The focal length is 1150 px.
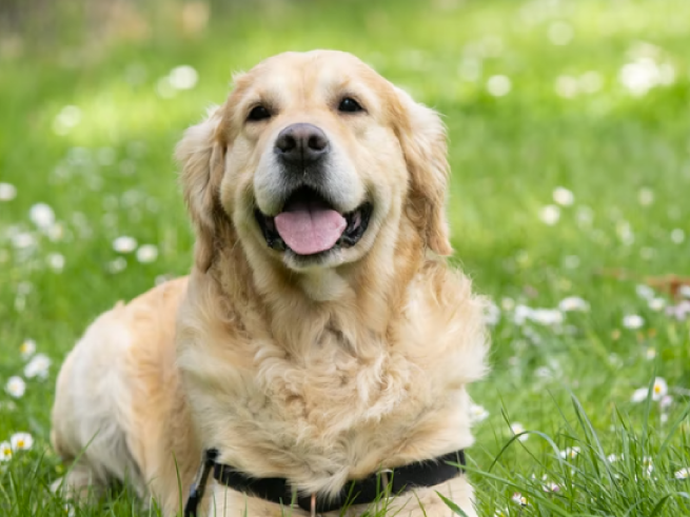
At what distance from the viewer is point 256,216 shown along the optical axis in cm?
322

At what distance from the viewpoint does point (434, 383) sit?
3117 millimetres

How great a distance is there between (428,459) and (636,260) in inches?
87.7

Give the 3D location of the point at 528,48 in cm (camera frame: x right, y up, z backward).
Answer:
(149, 170, -949)

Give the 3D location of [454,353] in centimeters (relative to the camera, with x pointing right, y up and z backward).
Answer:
(30, -26, -318)

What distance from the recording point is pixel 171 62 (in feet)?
29.3

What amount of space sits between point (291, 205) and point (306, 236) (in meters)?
0.10

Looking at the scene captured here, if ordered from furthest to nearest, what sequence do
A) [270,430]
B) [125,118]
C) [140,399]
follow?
[125,118]
[140,399]
[270,430]

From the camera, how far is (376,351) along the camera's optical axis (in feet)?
10.3

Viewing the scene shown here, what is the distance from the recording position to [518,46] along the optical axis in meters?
9.66

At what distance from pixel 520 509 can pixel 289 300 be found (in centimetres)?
87

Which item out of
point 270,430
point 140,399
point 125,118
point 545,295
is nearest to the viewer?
point 270,430

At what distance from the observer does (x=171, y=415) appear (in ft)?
11.6

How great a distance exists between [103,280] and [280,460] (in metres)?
2.22

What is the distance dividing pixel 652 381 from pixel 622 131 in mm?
4495

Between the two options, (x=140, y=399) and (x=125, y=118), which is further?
(x=125, y=118)

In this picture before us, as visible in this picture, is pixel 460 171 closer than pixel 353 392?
No

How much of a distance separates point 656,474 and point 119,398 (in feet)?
5.90

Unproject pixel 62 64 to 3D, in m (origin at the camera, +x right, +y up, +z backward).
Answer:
(-2.16, 1.48, -8.78)

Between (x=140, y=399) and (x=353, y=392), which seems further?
(x=140, y=399)

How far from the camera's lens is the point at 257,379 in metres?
3.09

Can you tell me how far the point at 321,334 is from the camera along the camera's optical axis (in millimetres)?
3157

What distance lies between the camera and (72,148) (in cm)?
680
